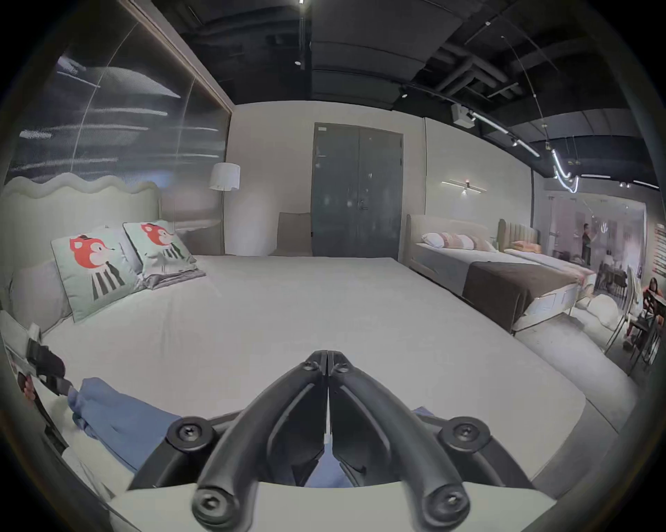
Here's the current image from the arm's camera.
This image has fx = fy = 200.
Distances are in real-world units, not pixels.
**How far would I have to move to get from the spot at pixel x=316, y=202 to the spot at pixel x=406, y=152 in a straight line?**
approx. 1.7 meters

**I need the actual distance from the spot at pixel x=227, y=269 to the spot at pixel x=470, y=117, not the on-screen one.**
approx. 3.6 meters

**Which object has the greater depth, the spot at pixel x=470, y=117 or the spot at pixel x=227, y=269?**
the spot at pixel x=470, y=117

